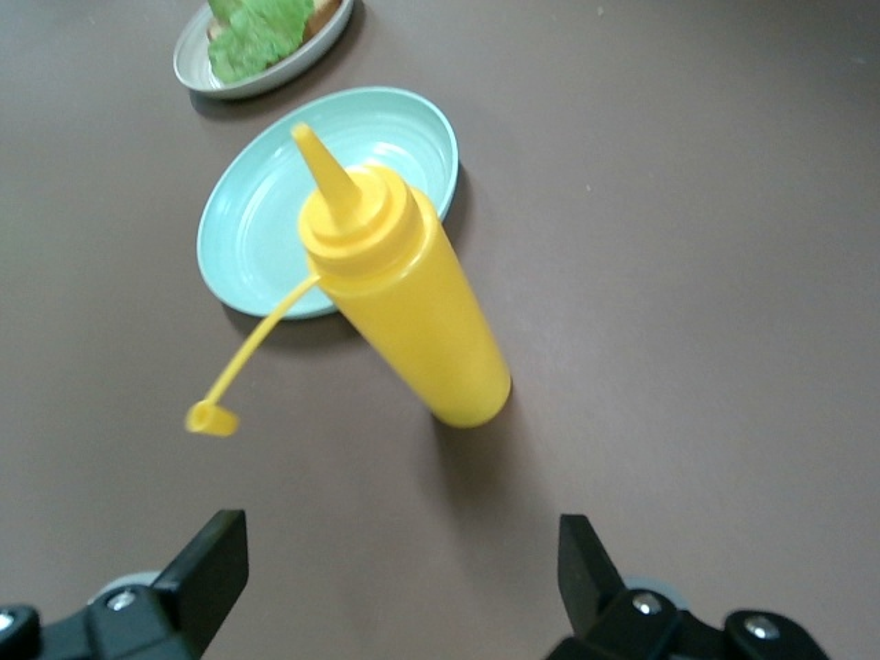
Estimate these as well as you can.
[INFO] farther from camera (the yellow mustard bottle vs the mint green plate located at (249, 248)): The mint green plate.
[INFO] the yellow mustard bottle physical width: 4.3 cm.
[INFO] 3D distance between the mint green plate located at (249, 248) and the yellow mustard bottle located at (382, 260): 26.2 cm.
